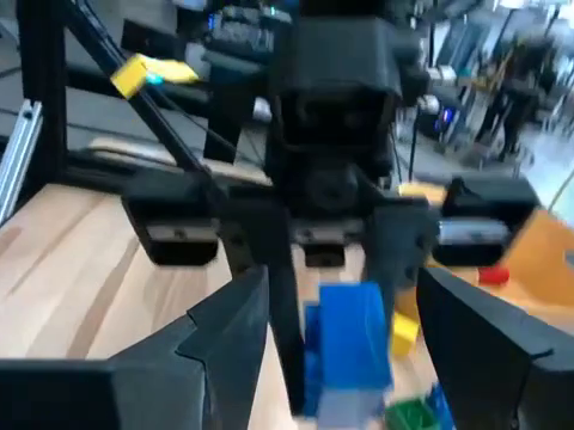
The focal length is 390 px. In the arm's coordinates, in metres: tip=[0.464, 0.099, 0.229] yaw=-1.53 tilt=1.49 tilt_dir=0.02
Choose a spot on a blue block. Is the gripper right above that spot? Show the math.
Blue block: pixel (347, 341)
Where the gripper would land: (314, 363)
Gap right in the image: about 0.009 m
Gap up in the image: about 0.006 m
Image right, in the arm's axes = (cos(yaw), sin(yaw)) = (cos(-1.53), sin(-1.53)) = (0.041, -0.999)
Image up, in the arm's axes = (-sin(yaw), cos(yaw)) = (0.999, 0.041)
Move = gap right * image right + gap up * image up = 0.009 * (0.041, -0.999) + 0.006 * (0.999, 0.041) = (0.006, -0.009) m
Target = tip + move = (0.464, 0.099) + (0.006, -0.009) = (0.470, 0.090) m
Distance to move = sqrt(0.006^2 + (-0.009)^2) = 0.011 m
Lined up (within 0.02 m)? 0.011 < 0.02, so yes
